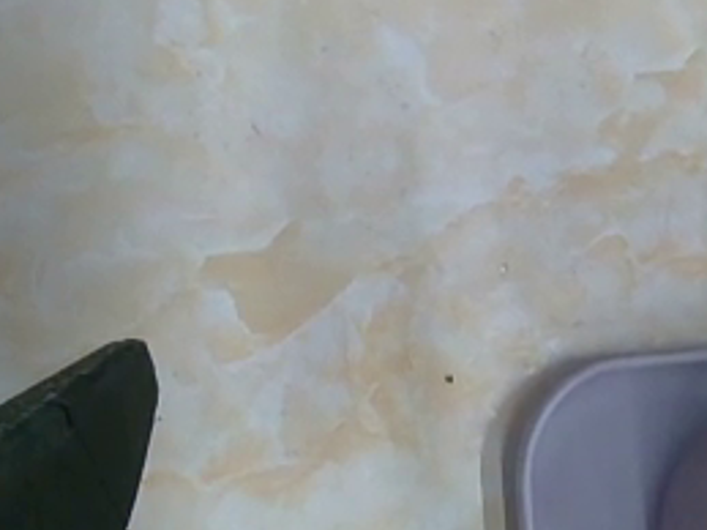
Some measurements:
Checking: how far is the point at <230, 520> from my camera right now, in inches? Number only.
11.7

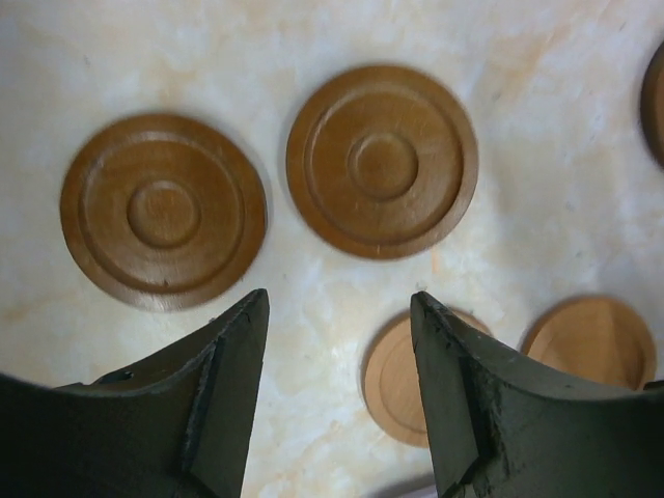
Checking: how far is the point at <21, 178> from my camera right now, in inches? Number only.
8.8

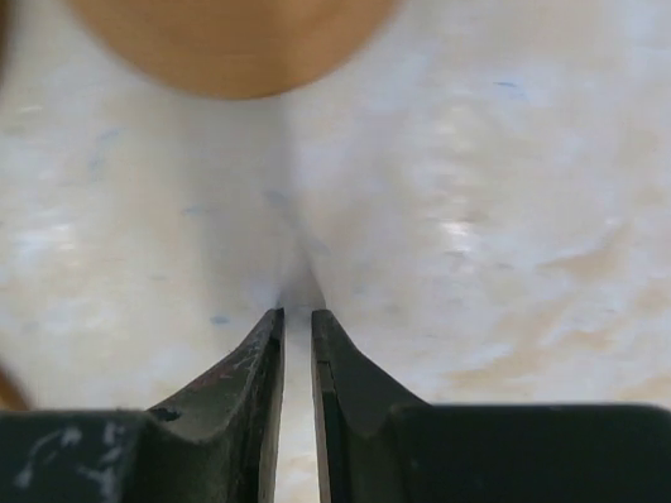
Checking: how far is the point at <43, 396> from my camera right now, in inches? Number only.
6.1

